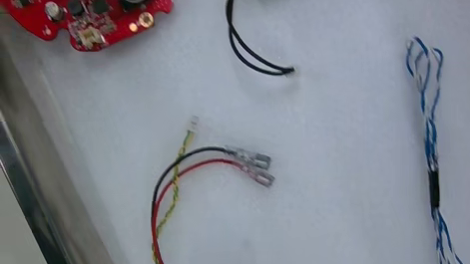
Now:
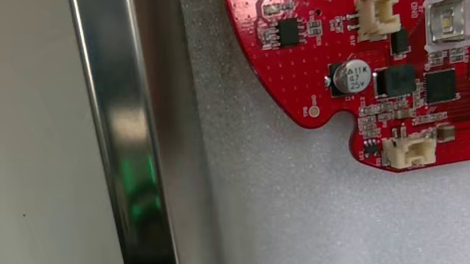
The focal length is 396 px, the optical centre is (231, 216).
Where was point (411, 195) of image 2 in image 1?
[123, 65]
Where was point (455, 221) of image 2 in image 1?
[149, 72]
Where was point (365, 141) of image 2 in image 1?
[76, 39]
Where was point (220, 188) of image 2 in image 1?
[34, 87]
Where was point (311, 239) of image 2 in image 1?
[86, 102]
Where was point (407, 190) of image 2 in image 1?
[120, 63]
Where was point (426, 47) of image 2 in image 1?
out of view
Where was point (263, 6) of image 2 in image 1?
out of view
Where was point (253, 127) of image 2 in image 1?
[39, 51]
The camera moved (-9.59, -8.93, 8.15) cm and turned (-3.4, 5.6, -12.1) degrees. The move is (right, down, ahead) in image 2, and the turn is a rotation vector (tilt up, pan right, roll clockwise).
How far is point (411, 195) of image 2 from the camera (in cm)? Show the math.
In image 1: (123, 65)
Lens distortion: small
With the camera's turn undone = (123, 65) rotated by (3.4, -5.6, 12.1) degrees = (116, 8)
Shift in x = 116 - 411 = -295 px
Pixels from centre = 116 - 231 = -115 px
Depth = (focal length * move right - pixels from centre * move ahead) / shift = (396 * (-9.59) - (-115) * 8.15) / (-295) = (-3797.64 - (-937.25)) / (-295) = -2860.39 / (-295) = 9.7 cm
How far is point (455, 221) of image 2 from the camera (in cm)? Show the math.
In image 1: (149, 72)
Lens distortion: small
With the camera's turn undone = (149, 72) rotated by (3.4, -5.6, 12.1) degrees = (142, 22)
Shift in x = 142 - 455 = -313 px
Pixels from centre = 142 - 231 = -89 px
Depth = (focal length * move right - pixels from centre * move ahead) / shift = (396 * (-9.59) - (-89) * 8.15) / (-313) = (-3797.64 - (-725.35)) / (-313) = -3072.29 / (-313) = 9.8 cm
